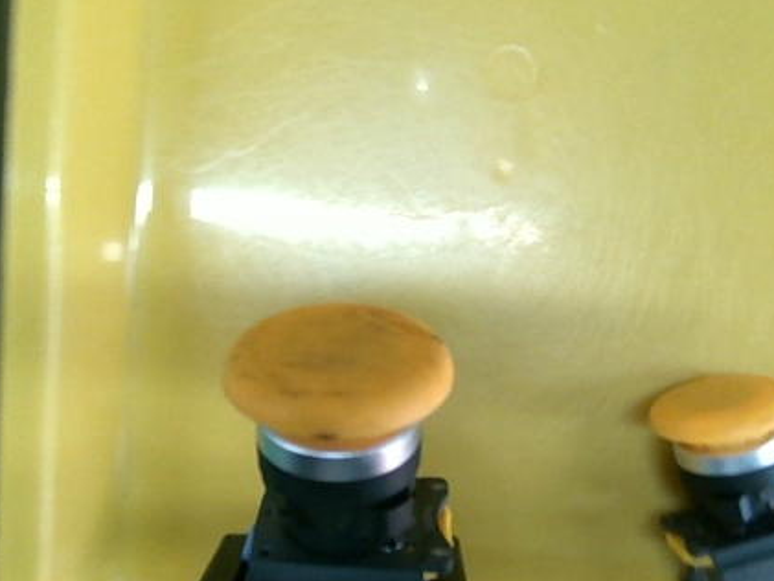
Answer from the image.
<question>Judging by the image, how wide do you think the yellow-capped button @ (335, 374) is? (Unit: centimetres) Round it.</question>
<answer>about 4 cm</answer>
